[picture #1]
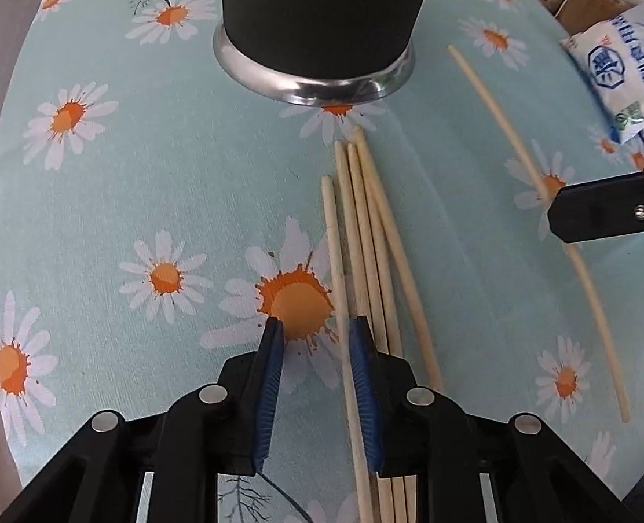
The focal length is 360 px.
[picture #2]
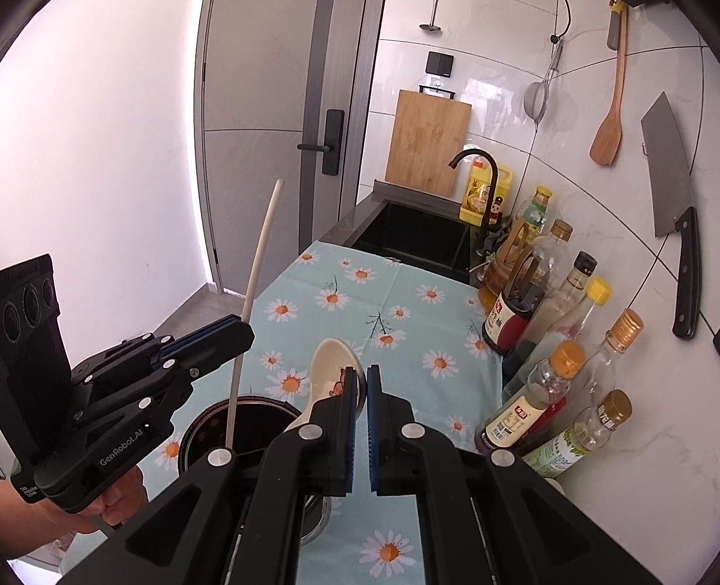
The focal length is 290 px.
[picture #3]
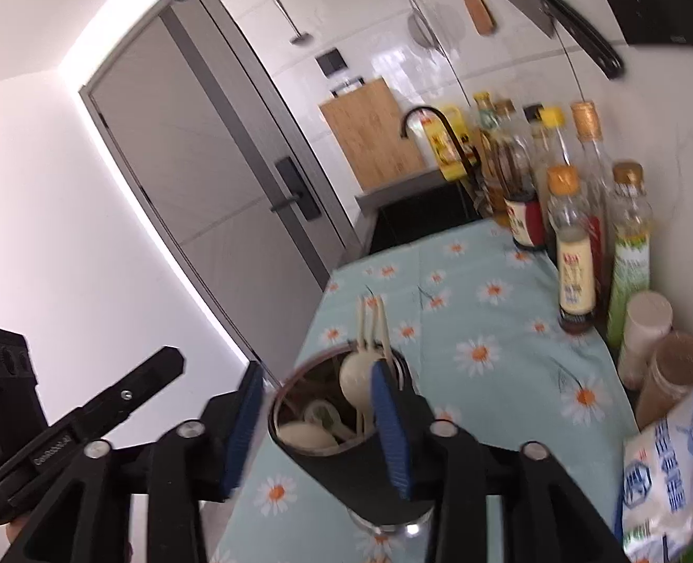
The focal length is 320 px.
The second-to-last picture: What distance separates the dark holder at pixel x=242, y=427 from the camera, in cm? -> 20.3 centimetres
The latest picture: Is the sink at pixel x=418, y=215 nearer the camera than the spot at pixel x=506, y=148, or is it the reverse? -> the spot at pixel x=506, y=148
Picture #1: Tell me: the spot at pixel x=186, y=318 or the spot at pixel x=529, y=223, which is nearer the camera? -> the spot at pixel x=186, y=318
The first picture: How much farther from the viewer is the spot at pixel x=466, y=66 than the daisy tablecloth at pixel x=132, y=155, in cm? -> 4.5 centimetres
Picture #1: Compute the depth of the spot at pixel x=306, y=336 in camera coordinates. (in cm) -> 13.3 centimetres
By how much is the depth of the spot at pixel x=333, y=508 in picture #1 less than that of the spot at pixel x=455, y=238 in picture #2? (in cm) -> 89.2 centimetres
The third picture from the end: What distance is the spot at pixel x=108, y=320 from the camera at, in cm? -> 12.5 centimetres
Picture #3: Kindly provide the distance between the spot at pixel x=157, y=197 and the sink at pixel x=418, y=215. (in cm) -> 123.1 centimetres
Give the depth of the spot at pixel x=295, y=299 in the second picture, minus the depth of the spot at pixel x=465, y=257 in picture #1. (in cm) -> 38.7 centimetres
